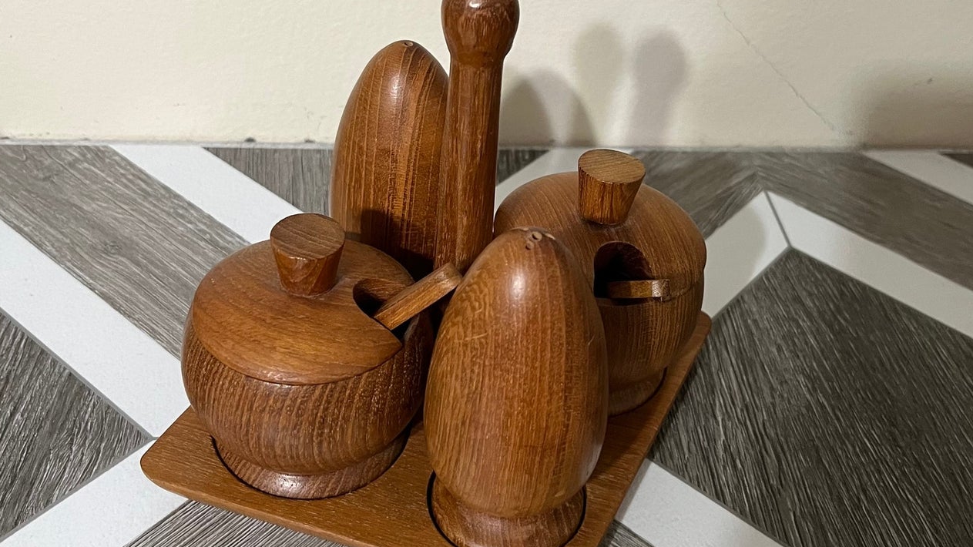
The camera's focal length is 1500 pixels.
Input: I'm about to grab the second wooden lidded jar near (x=308, y=358). How wide is it (cm)? Just the number.
Output: 7.6
Input: In this image, is the jar lid near (x=299, y=304) narrower than 14 cm?
Output: yes
Input: How far does the second wooden lidded jar near (x=308, y=358) lie from the point of view of this shot (cm)? Just the number.
Output: 45.7
Input: Length of the straight line joining the second wooden lidded jar near (x=308, y=358) and the jar lid near (x=299, y=304) (cm)? Just the number.
Output: 1.9
Input: Camera distance of the jar lid near (x=299, y=304) (cm)? Just the number.
Output: 46.5
Input: distance from camera to the egg-shaped wooden shaker near (x=516, y=401) (cm)? Just the number.
Output: 44.3
